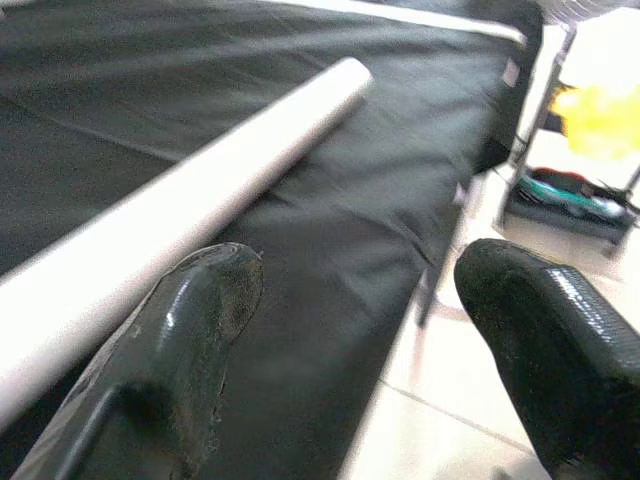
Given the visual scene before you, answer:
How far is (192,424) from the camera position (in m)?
0.063

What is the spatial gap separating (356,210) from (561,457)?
164 millimetres

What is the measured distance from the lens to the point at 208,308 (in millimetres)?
70

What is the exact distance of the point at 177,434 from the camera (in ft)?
0.196

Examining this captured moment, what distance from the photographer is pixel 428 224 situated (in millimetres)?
221

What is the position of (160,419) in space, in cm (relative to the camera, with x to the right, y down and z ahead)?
(-2.3, 2.6, 5.7)

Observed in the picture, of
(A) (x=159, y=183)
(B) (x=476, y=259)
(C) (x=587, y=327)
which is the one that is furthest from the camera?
(A) (x=159, y=183)

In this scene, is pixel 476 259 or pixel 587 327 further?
pixel 476 259

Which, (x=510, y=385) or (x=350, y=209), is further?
(x=350, y=209)

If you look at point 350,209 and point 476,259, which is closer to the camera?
point 476,259

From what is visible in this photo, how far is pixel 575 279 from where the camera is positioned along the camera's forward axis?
69 millimetres

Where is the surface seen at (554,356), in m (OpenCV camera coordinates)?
(0.037, 0.019, 0.065)

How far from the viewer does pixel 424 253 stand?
0.206m

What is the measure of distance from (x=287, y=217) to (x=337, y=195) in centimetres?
3.4

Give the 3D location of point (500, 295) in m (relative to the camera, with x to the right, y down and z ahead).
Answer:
(0.036, 0.011, 0.081)

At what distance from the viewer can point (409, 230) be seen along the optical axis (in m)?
0.213

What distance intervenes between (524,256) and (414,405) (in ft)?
2.662

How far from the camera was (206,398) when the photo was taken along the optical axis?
0.226ft

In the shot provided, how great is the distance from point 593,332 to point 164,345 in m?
0.064

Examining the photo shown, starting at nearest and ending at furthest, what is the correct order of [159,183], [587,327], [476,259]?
[587,327], [476,259], [159,183]

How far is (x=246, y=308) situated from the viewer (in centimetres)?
9.4

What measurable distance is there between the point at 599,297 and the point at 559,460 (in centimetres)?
2.7
